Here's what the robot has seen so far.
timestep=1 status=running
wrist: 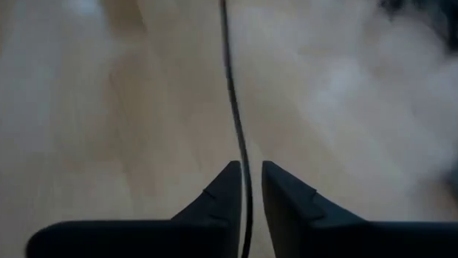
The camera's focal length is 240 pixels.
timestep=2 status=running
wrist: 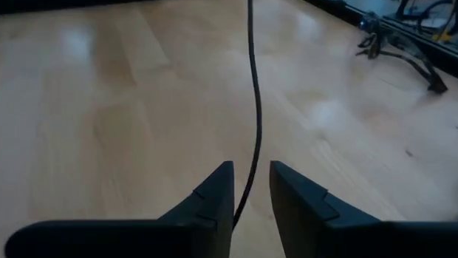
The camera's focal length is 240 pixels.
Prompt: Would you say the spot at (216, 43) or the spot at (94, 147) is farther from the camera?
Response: The spot at (216, 43)

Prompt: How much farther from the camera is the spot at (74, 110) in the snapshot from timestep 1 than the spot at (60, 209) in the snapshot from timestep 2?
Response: 0.027 m

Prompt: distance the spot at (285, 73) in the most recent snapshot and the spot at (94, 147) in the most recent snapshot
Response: About 0.203 m

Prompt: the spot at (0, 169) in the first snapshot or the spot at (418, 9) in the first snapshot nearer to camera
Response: The spot at (0, 169) in the first snapshot

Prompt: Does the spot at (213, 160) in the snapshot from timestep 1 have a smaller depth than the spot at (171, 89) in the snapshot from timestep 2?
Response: Yes

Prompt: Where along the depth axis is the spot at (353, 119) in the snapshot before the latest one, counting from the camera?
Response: About 0.183 m

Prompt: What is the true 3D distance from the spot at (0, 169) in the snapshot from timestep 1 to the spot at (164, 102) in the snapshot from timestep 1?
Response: About 0.107 m

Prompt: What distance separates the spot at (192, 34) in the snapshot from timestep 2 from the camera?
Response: About 0.332 m

